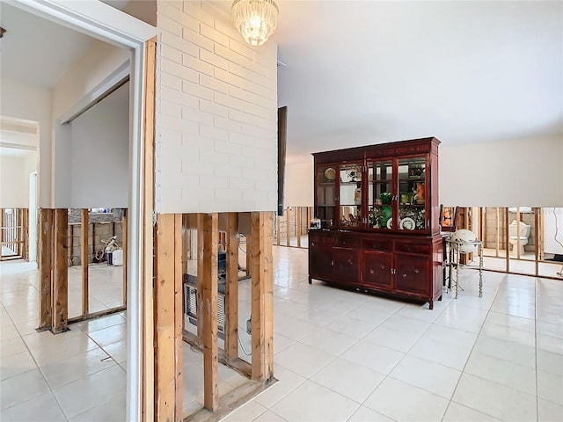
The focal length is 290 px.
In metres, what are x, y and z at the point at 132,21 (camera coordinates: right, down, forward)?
(-0.80, -1.02, 1.57)

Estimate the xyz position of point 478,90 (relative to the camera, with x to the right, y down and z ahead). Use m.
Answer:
(2.17, -1.33, 3.21)

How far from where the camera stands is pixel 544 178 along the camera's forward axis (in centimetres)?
536

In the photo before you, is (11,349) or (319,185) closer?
(11,349)

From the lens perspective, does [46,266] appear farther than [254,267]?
Yes

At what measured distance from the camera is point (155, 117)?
1.67 metres

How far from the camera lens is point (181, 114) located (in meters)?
1.78

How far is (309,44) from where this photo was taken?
7.68ft

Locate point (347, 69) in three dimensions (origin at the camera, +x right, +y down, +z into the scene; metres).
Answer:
(0.63, -1.34, 2.77)

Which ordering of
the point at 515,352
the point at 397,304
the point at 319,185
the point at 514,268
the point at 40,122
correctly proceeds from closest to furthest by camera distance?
the point at 515,352, the point at 40,122, the point at 397,304, the point at 319,185, the point at 514,268

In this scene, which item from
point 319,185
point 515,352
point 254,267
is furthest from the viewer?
point 319,185

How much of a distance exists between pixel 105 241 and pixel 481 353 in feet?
25.8

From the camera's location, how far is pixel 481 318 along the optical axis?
11.8ft

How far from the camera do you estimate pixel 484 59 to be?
8.33ft

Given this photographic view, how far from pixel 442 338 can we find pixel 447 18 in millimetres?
2910

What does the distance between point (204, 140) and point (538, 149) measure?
20.8 ft

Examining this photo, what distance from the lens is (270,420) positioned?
1.89 metres

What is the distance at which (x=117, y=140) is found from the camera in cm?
372

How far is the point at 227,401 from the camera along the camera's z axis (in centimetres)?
206

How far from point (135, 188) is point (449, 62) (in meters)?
2.79

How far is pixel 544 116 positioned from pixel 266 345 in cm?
487

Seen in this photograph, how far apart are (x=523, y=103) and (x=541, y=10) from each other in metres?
2.12

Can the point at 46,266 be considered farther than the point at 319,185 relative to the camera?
No
